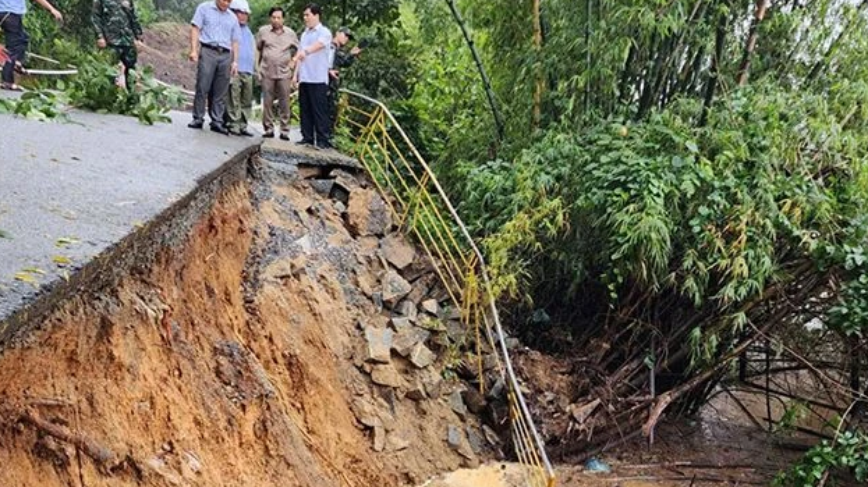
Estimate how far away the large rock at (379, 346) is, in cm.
564.5
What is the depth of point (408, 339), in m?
5.87
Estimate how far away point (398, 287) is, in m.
6.16
